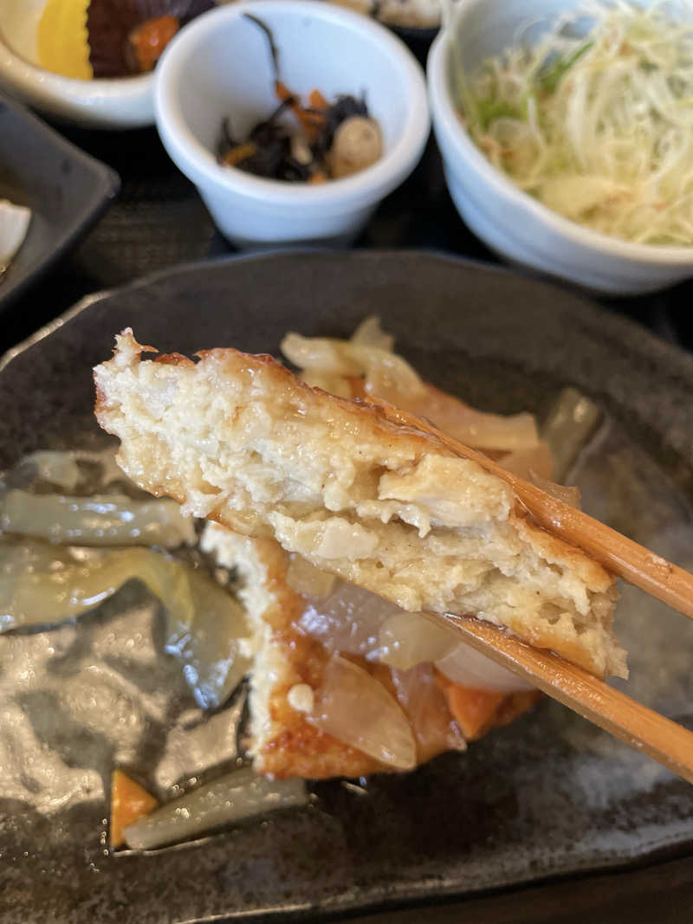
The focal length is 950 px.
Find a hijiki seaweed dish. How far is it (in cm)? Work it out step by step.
Location: (304, 135)
Endpoints: (221, 132), (382, 140)
Apparent size = √((382 − 221)² + (140 − 132)²) = 161 px
Real size ≈ 3.9 cm
Depth = focal length × real size / apparent size = 950 × 3.9 / 161 = 23.0 cm
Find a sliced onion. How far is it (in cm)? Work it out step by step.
Location: (215, 808)
Endpoints: (124, 836), (303, 782)
Apparent size = √((303 − 124)² + (836 − 782)²) = 187 px
Real size ≈ 3.5 cm
Depth = focal length × real size / apparent size = 950 × 3.5 / 187 = 17.8 cm
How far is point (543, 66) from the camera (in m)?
0.23
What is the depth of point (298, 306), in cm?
21.5
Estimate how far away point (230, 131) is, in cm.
22.6
